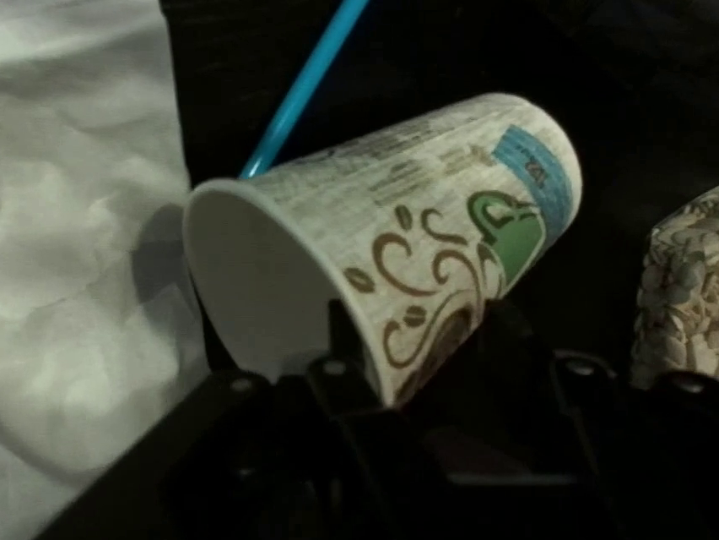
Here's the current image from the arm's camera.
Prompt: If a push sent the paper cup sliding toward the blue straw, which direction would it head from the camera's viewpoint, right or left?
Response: left

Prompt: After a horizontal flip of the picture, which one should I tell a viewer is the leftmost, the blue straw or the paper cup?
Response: the paper cup

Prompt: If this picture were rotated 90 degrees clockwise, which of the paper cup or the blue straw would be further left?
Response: the paper cup

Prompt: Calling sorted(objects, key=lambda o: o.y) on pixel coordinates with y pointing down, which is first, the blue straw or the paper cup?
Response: the blue straw

